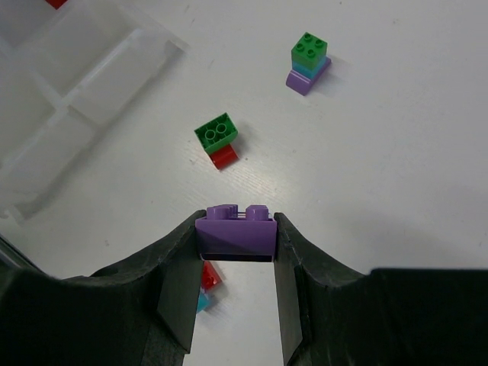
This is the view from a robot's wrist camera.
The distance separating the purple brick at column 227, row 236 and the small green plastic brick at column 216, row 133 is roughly 26.8 cm.
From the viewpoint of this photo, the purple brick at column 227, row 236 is 11.8 cm away.
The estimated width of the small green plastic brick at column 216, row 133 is 4.8 cm.
